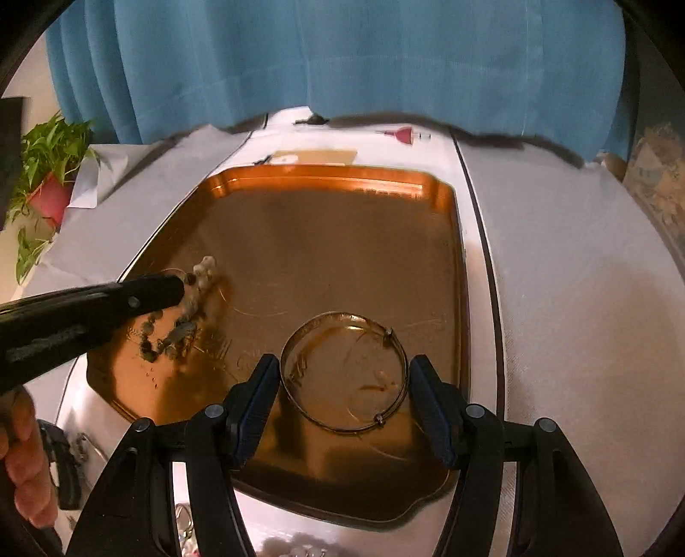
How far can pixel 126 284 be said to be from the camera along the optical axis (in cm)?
9.8

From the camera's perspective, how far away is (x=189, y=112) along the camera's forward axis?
0.390 m

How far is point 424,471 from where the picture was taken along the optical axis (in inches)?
3.62

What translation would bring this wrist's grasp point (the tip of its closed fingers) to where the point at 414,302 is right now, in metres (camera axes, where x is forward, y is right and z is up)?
(0.021, 0.040, 0.029)

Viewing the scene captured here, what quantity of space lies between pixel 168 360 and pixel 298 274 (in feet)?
0.343

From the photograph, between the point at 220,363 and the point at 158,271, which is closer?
the point at 220,363

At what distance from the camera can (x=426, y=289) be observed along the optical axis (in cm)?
15.4

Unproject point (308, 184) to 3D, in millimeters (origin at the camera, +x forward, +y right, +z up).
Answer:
(241, -34, 102)

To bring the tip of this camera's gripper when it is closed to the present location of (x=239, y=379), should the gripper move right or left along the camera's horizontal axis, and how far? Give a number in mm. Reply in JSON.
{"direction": "left", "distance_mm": 57}

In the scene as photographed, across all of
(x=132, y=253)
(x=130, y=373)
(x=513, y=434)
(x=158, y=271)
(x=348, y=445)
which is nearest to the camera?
(x=513, y=434)

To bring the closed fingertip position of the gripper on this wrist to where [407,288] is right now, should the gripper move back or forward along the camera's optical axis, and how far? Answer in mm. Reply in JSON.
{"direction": "forward", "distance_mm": 27}

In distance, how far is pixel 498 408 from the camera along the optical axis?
0.344 feet

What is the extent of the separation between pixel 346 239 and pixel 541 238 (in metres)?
0.165

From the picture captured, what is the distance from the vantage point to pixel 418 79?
0.251 m

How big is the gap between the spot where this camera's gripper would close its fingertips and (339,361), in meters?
0.004

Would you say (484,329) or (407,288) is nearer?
(484,329)

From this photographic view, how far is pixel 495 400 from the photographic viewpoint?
0.352ft

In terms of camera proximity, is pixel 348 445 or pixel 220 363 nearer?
pixel 348 445

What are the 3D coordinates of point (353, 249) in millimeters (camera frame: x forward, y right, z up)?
(182, 7, 28)

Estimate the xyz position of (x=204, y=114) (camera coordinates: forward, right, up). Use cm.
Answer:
(39.2, -28.1, 35.3)

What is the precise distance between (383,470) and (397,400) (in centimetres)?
3.4

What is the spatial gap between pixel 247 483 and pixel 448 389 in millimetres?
99

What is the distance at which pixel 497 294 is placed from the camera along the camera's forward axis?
0.479ft

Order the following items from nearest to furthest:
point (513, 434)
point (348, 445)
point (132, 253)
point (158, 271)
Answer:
point (513, 434) → point (348, 445) → point (158, 271) → point (132, 253)

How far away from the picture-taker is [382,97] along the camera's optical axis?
289 mm

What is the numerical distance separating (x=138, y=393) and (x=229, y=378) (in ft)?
0.239

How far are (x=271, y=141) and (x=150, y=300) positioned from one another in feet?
1.059
